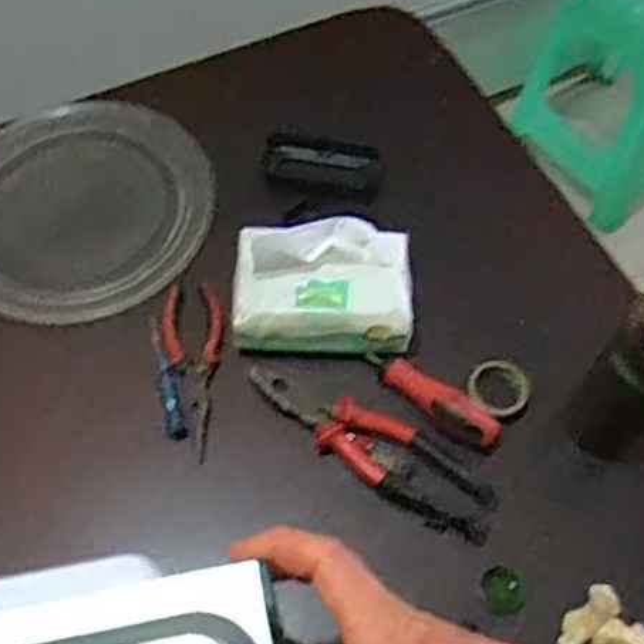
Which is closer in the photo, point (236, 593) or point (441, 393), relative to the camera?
point (236, 593)

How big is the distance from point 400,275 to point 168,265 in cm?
21.4

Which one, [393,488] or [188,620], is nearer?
[188,620]

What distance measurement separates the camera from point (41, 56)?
1.600 meters

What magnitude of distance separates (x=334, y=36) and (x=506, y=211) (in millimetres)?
261

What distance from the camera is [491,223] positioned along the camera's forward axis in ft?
2.837

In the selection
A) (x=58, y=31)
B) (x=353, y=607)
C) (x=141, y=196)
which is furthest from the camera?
(x=58, y=31)

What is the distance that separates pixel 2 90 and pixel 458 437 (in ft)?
4.506

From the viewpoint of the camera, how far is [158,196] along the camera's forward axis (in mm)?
777

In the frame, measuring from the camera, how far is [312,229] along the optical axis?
25.06 inches

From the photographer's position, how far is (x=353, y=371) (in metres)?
0.661

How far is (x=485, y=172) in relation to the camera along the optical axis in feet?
2.656

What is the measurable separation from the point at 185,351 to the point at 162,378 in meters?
0.029

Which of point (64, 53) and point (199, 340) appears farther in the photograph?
point (64, 53)

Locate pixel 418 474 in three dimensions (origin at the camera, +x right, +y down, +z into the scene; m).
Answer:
(0.074, 0.116, 0.623)

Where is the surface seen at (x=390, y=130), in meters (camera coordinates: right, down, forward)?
(0.069, -0.195, 0.816)

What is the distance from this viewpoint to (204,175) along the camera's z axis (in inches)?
29.48

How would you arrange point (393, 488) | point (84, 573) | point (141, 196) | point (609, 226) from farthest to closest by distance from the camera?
point (609, 226) > point (141, 196) > point (393, 488) > point (84, 573)

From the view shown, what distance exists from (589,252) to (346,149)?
279 millimetres

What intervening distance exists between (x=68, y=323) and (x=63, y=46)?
3.599ft

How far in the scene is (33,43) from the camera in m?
1.580

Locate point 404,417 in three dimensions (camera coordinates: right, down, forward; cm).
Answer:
(6.4, 7.4, 63.6)

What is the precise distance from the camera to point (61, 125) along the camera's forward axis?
2.574ft
